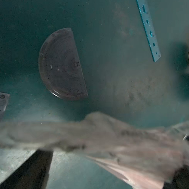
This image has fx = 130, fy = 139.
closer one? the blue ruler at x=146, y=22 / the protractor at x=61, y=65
The protractor
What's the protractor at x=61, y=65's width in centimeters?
5.6 centimeters
